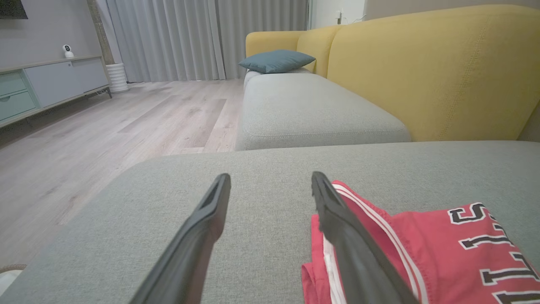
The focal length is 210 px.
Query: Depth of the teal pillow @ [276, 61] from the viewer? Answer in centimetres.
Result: Roughly 158.6 centimetres
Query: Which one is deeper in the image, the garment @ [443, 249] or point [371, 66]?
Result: Point [371, 66]
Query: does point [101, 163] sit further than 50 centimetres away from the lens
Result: Yep
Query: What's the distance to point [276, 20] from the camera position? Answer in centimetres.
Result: Roughly 319.8 centimetres
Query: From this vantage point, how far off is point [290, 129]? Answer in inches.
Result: Roughly 24.7 inches
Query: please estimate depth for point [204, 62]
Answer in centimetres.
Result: Roughly 340.0 centimetres
